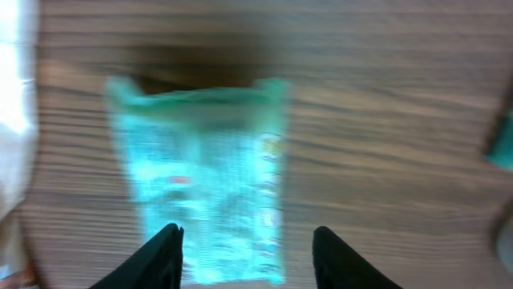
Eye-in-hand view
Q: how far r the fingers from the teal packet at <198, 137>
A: Around 5.0 centimetres.
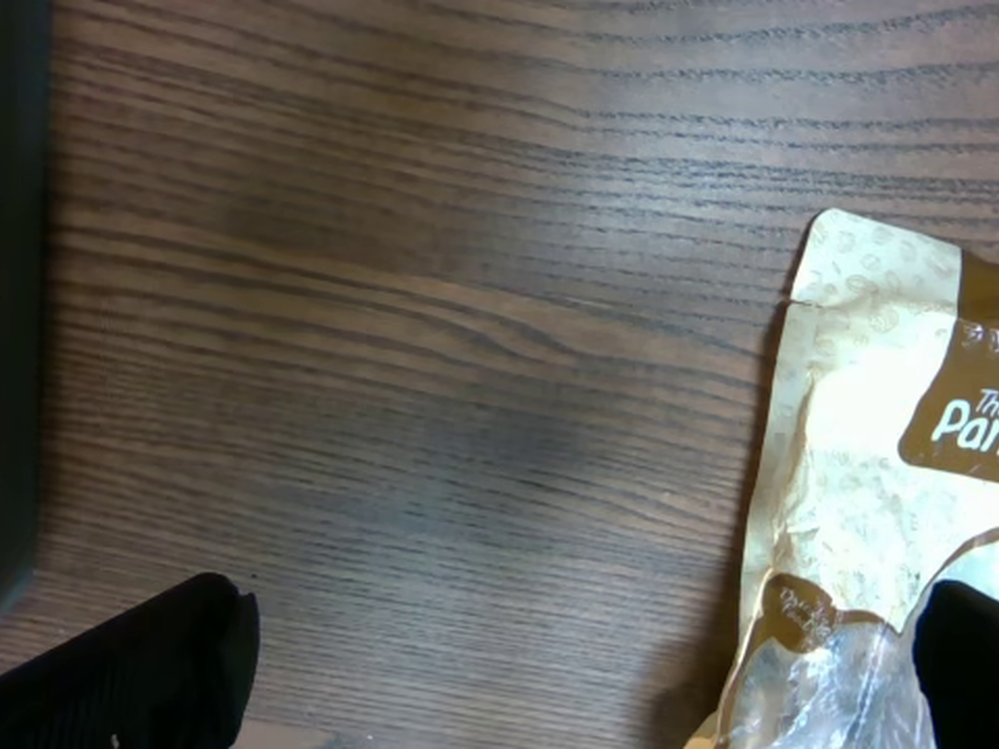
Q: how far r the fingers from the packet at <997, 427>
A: Around 15.9 centimetres.
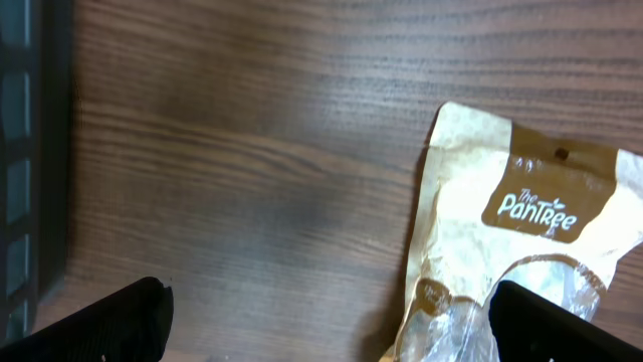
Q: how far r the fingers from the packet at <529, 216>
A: Around 16.1 centimetres.
